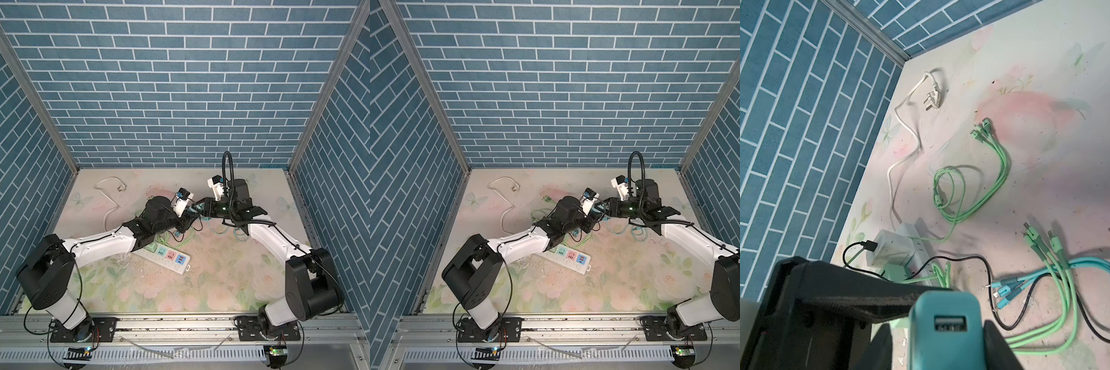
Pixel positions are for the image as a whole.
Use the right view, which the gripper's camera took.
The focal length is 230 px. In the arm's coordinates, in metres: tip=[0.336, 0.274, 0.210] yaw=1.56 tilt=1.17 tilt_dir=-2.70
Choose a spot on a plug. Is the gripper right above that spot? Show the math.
Plug: at (945, 345)
Where the gripper would land: (930, 333)
Offset right in the image ≈ 0.014 m
Offset up in the image ≈ -0.004 m
Image right, in the arm's axes = (cos(yaw), sin(yaw)) = (cos(1.56), sin(1.56)) = (0.011, 1.000)
Image up, in the arm's axes = (-sin(yaw), cos(yaw)) = (-1.000, 0.011)
Move = offset right × image right + offset up × image up = 0.014 × (0.011, 1.000) + (-0.004) × (-1.000, 0.011) = (0.004, 0.014) m
Goal = tip + move = (0.336, 0.274) + (0.004, 0.014) = (0.340, 0.288) m
Distance to move = √(0.004² + 0.014²) = 0.015 m
Lined up (within 0.02 m)? 0.015 < 0.02, so yes
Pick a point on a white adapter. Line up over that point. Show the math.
White adapter: at (890, 249)
Where the gripper would land: (930, 333)
Offset right in the image ≈ -0.208 m
Offset up in the image ≈ 0.109 m
Image right, in the arm's axes = (cos(yaw), sin(yaw)) = (cos(1.56), sin(1.56)) = (0.011, 1.000)
Image up, in the arm's axes = (-sin(yaw), cos(yaw)) = (-1.000, 0.011)
Move = offset right × image right + offset up × image up = -0.208 × (0.011, 1.000) + 0.109 × (-1.000, 0.011) = (-0.111, -0.207) m
Goal = tip + move = (0.336, 0.274) + (-0.111, -0.207) = (0.225, 0.067) m
Distance to move = √((-0.111)² + (-0.207)²) = 0.235 m
Lined up to begin with (within 0.02 m)? 0.235 ≥ 0.02, so no
